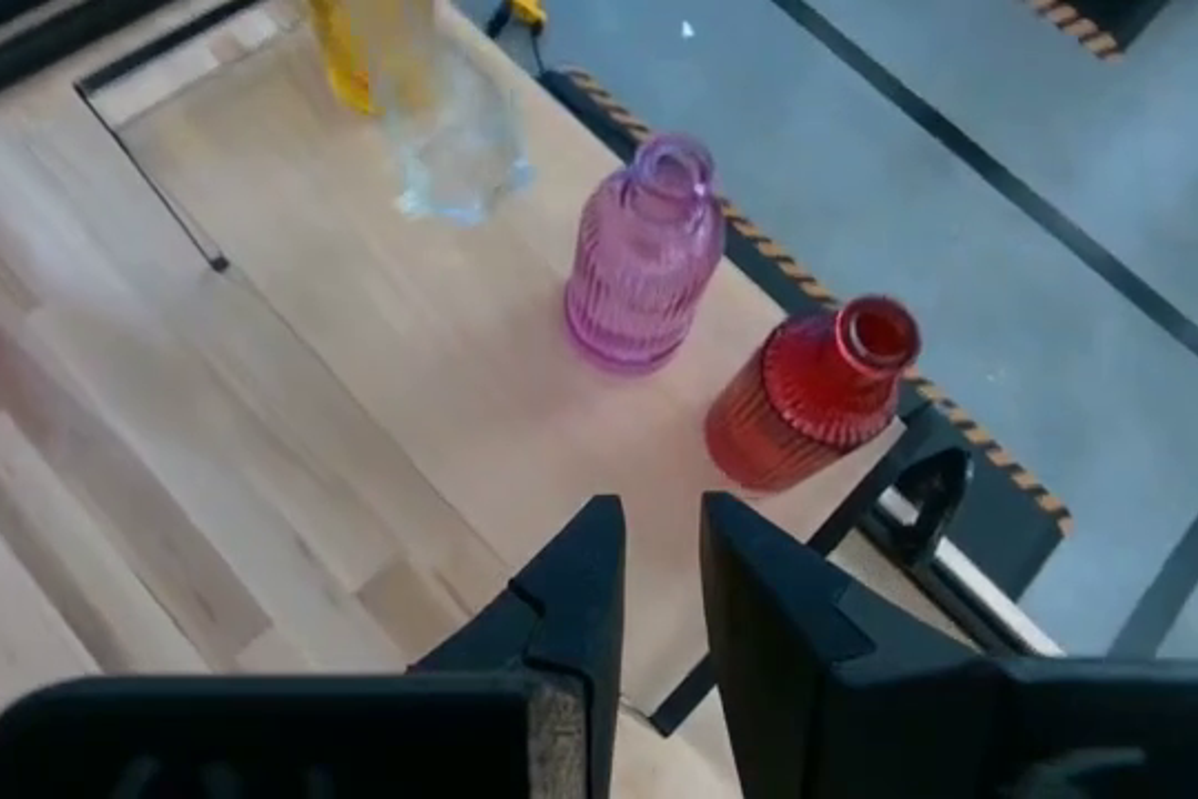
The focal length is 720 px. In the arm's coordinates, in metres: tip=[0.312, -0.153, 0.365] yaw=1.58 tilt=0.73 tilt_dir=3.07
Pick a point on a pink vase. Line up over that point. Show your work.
Pink vase: pixel (653, 220)
Where the gripper would land: (567, 639)
Gap right in the picture ≈ 0.018 m
Gap up in the picture ≈ 0.136 m
Picture right, in the arm's axes = (cos(yaw), sin(yaw)) = (cos(1.58), sin(1.58)) = (-0.009, 1.000)
Picture up, in the arm's axes = (-sin(yaw), cos(yaw)) = (-1.000, -0.009)
Move = gap right × picture right + gap up × picture up = 0.018 × (-0.009, 1.000) + 0.136 × (-1.000, -0.009) = (-0.136, 0.017) m
Target = tip + move = (0.312, -0.153) + (-0.136, 0.017) = (0.176, -0.136) m
Length of the move = √((-0.136)² + 0.017²) = 0.137 m
Already lined up (within 0.02 m)? 0.137 ≥ 0.02, so no
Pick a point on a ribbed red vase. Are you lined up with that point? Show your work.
Ribbed red vase: pixel (806, 402)
Where the gripper would land: (567, 639)
Gap right in the picture ≈ 0.078 m
Gap up in the picture ≈ 0.073 m
Picture right, in the arm's axes = (cos(yaw), sin(yaw)) = (cos(1.58), sin(1.58)) = (-0.009, 1.000)
Picture up, in the arm's axes = (-sin(yaw), cos(yaw)) = (-1.000, -0.009)
Move = gap right × picture right + gap up × picture up = 0.078 × (-0.009, 1.000) + 0.073 × (-1.000, -0.009) = (-0.074, 0.077) m
Target = tip + move = (0.312, -0.153) + (-0.074, 0.077) = (0.238, -0.076) m
Length of the move = √((-0.074)² + 0.077²) = 0.107 m
Lined up (within 0.02 m)? 0.107 ≥ 0.02, so no
